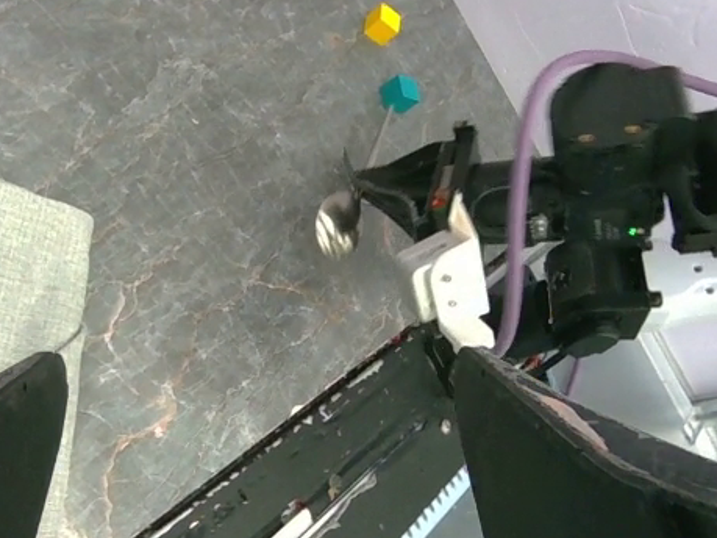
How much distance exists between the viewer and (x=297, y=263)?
526 mm

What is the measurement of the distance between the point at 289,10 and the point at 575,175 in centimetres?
34.5

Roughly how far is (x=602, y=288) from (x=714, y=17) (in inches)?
15.61

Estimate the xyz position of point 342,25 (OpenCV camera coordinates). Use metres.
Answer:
(-0.017, -0.241, 0.675)

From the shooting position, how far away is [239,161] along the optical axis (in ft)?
1.71

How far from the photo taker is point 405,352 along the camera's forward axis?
0.57 metres

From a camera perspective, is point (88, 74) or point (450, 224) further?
point (88, 74)

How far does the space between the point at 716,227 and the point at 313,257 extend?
0.887ft

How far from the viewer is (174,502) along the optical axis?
1.291 ft

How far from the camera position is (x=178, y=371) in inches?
16.71

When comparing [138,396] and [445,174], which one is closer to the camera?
[138,396]

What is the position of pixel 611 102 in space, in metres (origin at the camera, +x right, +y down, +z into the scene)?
(0.133, -0.088, 0.380)

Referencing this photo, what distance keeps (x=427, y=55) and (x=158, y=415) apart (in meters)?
0.52

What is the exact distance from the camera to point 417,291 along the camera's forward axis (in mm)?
400

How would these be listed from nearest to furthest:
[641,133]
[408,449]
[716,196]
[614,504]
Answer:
[614,504]
[641,133]
[716,196]
[408,449]

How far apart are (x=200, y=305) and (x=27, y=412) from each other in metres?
0.34

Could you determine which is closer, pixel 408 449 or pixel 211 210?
pixel 211 210

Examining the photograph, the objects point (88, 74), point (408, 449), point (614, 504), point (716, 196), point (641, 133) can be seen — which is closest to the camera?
point (614, 504)

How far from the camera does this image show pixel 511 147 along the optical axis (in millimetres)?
816

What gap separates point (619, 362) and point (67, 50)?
66.2 centimetres

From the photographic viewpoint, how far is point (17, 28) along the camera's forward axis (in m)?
0.42

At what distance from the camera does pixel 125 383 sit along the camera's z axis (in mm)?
397

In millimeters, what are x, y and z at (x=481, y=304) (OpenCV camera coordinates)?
(71, 21, 412)
